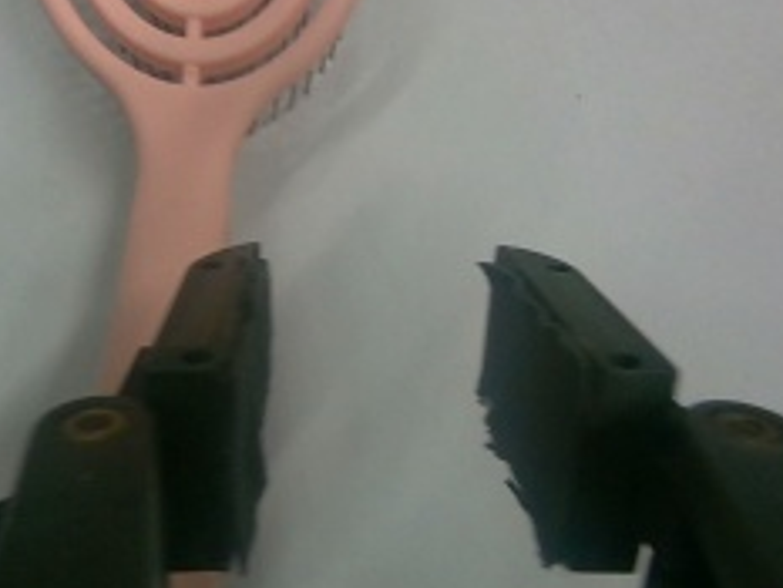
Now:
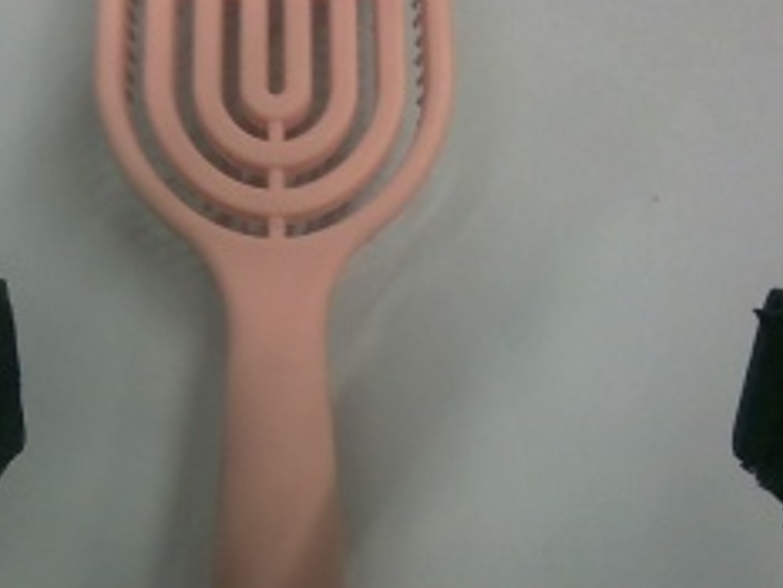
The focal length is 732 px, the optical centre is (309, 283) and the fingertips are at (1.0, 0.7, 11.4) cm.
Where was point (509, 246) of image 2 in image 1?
[429, 130]
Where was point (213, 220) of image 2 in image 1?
[130, 63]
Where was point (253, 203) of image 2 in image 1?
[170, 50]
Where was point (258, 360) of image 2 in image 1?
[158, 192]
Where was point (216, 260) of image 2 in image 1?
[130, 100]
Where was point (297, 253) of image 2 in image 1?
[207, 100]
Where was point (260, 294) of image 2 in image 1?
[168, 132]
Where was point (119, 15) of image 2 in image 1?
out of view
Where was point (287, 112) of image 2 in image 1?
out of view
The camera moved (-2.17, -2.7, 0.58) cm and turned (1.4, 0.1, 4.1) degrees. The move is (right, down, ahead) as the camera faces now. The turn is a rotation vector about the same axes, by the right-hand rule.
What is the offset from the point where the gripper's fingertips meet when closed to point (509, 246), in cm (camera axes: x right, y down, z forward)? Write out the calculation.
In image 1: (429, 130)
Lens distortion: small
Without the rotation = (429, 130) rotated by (-1.4, -0.1, -4.1) degrees = (417, 141)
Parallax in y = 141 - 246 = -105 px
Pixels from centre = 141 - 283 = -142 px
Depth = (focal length * move down - pixels from centre * move ahead) / parallax = (732 * (-2.7) - (-142) * 0.58) / (-105) = (-1976.4 - (-82.36)) / (-105) = -1894.04 / (-105) = 18.0 cm
Right of the camera = (x - centre x) * depth / focal length = (509 - 309) * 18.0 / 732 = 4.9 cm
Down from the camera = (y - centre y) * depth / focal length = (246 - 283) * 18.0 / 732 = -0.9 cm
From the fingertips = (right, down, depth) - fingertips = (4.9, -0.9, 18.0) - (1.0, 0.7, 11.4) = (3.9, -1.6, 6.6) cm
Between the fingers? no
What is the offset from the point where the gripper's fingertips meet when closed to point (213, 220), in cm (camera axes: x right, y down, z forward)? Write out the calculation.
In image 1: (130, 63)
Lens distortion: small
Without the rotation = (130, 63) rotated by (-1.4, -0.1, -4.1) degrees = (115, 96)
Parallax in y = 96 - 220 = -124 px
Pixels from centre = 96 - 283 = -187 px
Depth = (focal length * move down - pixels from centre * move ahead) / parallax = (732 * (-2.7) - (-187) * 0.58) / (-124) = (-1976.4 - (-108.46)) / (-124) = -1867.94 / (-124) = 15.1 cm
Right of the camera = (x - centre x) * depth / focal length = (213 - 309) * 15.1 / 732 = -2.0 cm
Down from the camera = (y - centre y) * depth / focal length = (220 - 283) * 15.1 / 732 = -1.3 cm
From the fingertips = (right, down, depth) - fingertips = (-2.0, -1.3, 15.1) - (1.0, 0.7, 11.4) = (-3.0, -2.0, 3.7) cm
Between the fingers? no
